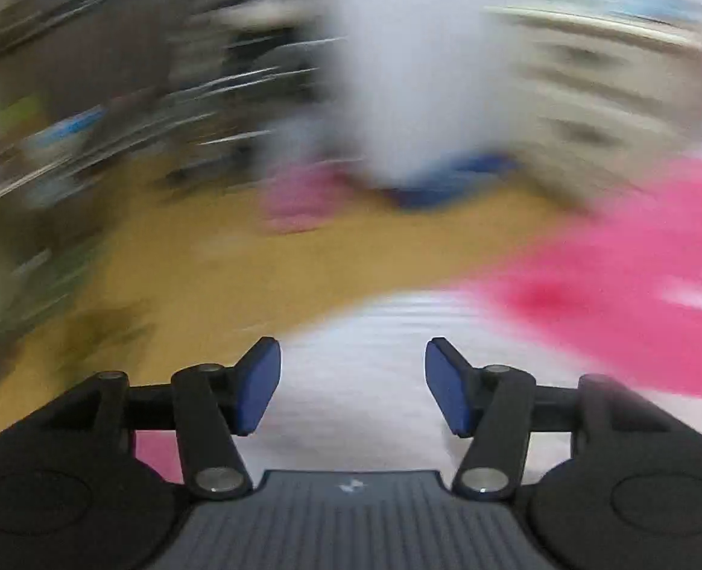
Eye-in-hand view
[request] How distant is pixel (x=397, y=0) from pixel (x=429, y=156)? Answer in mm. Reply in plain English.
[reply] In the real scene, pixel (x=429, y=156) and pixel (x=397, y=0) are separated by 493 millimeters, point to point.
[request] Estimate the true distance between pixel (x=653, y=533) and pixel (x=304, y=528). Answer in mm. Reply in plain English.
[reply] The straight-line distance between pixel (x=653, y=533) and pixel (x=304, y=528) is 47 millimeters.
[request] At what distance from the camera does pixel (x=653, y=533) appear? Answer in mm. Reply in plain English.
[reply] The camera sees pixel (x=653, y=533) at a depth of 43 millimeters.
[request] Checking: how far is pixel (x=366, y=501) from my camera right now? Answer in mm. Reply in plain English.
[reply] From the viewpoint of this photo, pixel (x=366, y=501) is 56 millimeters away.
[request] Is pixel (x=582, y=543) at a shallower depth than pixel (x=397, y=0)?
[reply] Yep
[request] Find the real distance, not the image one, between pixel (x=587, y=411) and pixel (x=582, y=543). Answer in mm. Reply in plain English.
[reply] The segment joining pixel (x=587, y=411) and pixel (x=582, y=543) has a length of 33 millimeters.
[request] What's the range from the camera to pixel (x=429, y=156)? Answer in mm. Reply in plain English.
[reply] The depth of pixel (x=429, y=156) is 1353 millimeters.
